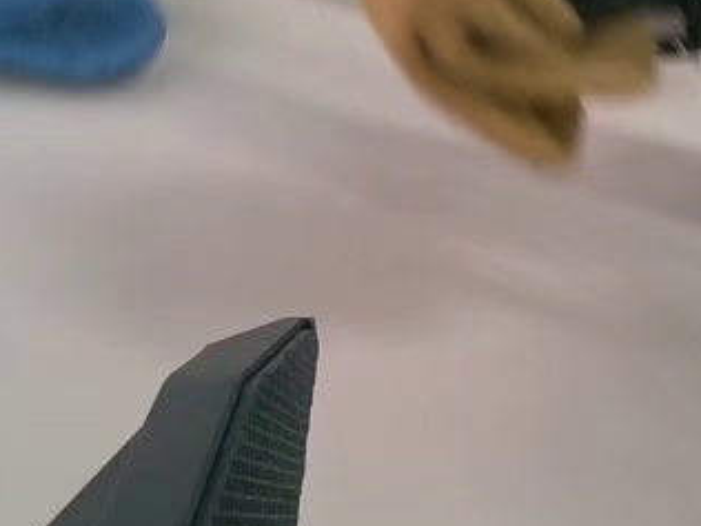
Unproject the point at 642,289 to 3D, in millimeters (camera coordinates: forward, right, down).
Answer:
(278, 95, 9)

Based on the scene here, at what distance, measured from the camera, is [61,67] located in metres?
0.32

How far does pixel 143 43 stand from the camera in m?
0.34

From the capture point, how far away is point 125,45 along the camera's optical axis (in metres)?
0.33

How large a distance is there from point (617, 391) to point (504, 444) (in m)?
0.04

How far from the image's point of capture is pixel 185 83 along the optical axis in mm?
344

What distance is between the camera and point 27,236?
0.25 m

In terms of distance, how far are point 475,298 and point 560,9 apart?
86 mm

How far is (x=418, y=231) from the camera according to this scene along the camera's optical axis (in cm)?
28.4

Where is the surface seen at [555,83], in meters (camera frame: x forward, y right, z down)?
(0.229, 0.054, -0.048)

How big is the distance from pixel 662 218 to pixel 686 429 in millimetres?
115

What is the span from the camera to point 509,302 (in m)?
0.26

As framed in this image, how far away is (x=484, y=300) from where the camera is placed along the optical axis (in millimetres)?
260

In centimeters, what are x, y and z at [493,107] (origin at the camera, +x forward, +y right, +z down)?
(23.0, 3.8, -4.1)

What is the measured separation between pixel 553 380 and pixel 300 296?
7.4 cm

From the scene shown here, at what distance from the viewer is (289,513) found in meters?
0.09

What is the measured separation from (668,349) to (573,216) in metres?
0.07
